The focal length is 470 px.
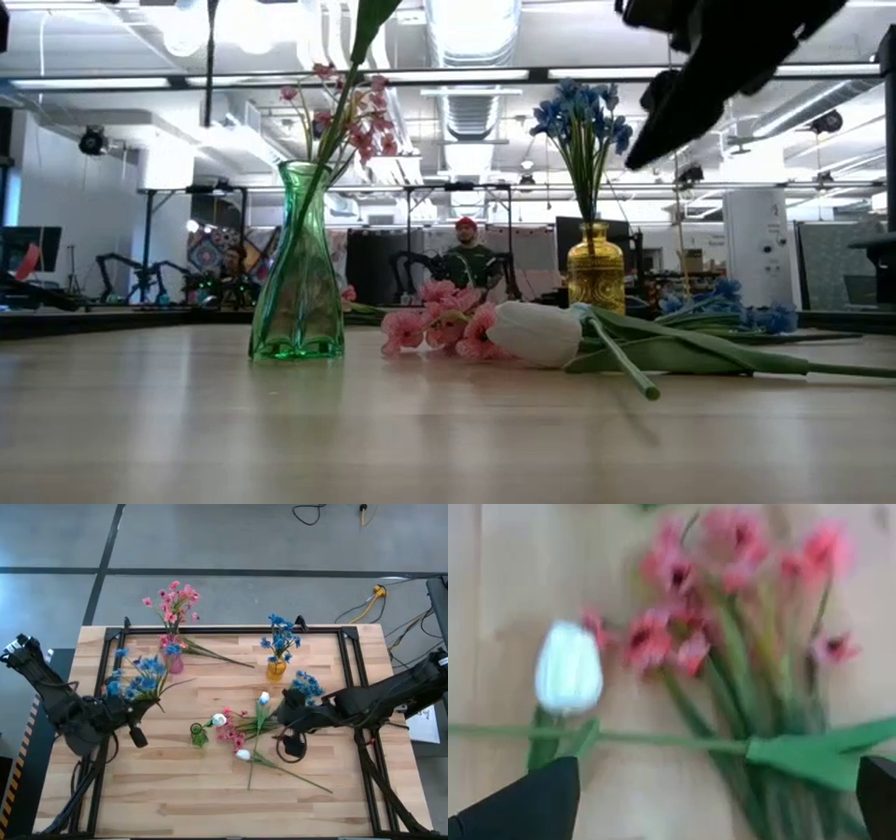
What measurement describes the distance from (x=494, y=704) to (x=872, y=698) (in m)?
0.215

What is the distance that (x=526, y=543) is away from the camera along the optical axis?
0.316 metres

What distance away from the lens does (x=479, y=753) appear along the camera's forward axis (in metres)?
0.260

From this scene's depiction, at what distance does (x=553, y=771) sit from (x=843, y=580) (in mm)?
251

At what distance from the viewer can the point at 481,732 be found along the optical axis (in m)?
0.259

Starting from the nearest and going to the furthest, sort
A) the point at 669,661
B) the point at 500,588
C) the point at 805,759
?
the point at 805,759 < the point at 669,661 < the point at 500,588

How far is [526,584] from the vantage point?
303 mm

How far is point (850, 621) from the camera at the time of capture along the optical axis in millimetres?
283

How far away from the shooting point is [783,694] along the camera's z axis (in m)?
0.248

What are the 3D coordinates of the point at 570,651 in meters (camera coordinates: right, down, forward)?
(-0.052, -0.010, 0.246)

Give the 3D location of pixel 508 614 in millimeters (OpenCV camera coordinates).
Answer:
(-99, -34, 295)

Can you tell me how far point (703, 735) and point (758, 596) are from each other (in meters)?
0.084

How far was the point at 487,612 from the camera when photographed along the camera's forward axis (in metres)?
0.296

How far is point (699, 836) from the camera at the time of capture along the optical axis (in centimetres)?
23.7

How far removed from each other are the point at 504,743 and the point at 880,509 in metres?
0.281

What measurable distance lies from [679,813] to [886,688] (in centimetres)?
13.8

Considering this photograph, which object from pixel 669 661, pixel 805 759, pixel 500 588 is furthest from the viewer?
pixel 500 588

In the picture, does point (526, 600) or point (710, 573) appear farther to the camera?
point (526, 600)

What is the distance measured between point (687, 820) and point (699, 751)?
0.038 m

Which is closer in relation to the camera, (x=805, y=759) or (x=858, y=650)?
(x=805, y=759)

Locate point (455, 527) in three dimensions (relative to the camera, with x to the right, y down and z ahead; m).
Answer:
(-0.142, -0.095, 0.323)

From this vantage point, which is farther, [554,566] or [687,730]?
[554,566]

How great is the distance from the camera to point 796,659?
273mm
